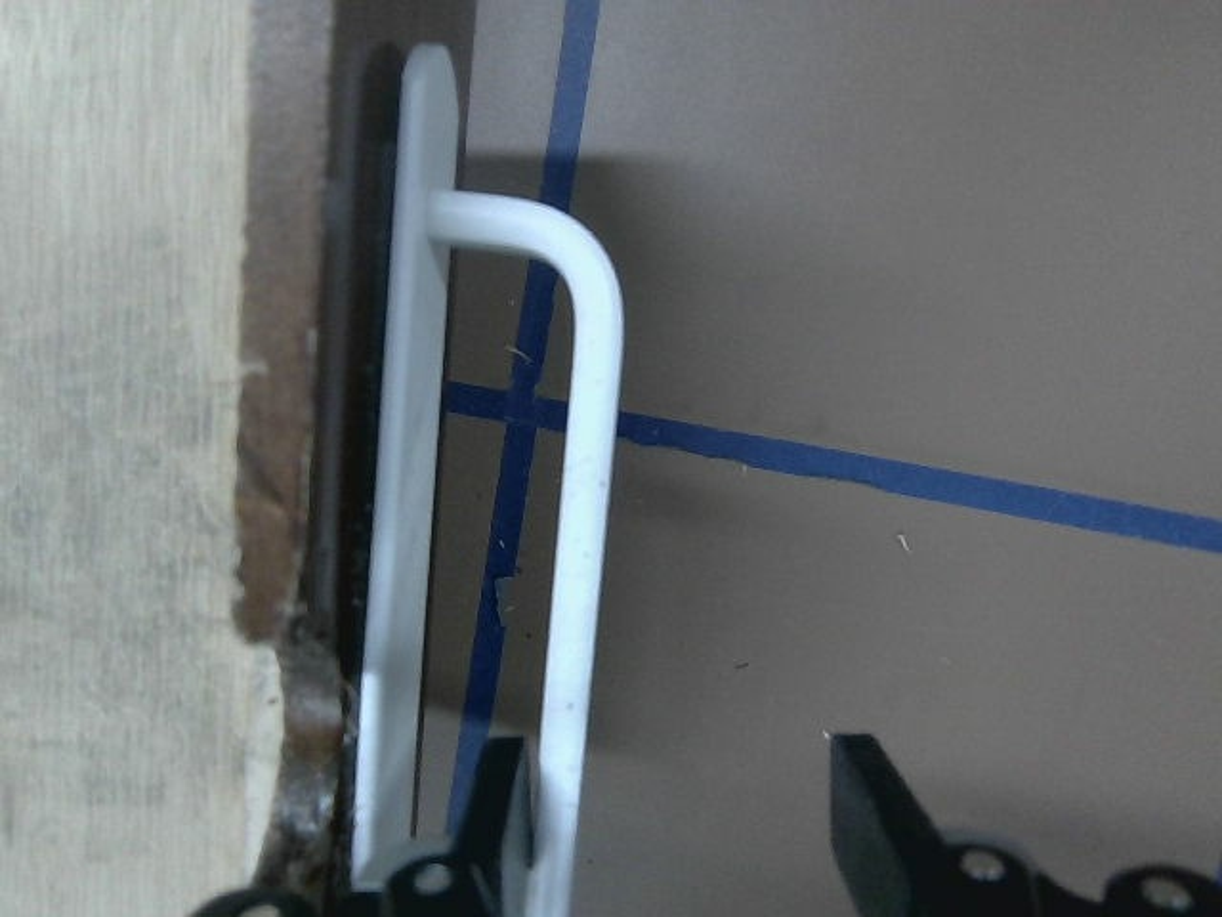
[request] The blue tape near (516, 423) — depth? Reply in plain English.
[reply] Depth: 280 millimetres.
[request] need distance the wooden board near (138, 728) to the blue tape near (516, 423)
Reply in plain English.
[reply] 135 millimetres
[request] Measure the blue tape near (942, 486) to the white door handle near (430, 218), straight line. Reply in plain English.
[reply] Straight line: 189 millimetres.
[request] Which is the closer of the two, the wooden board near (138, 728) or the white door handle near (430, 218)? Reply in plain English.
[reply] It looks like the white door handle is nearer.
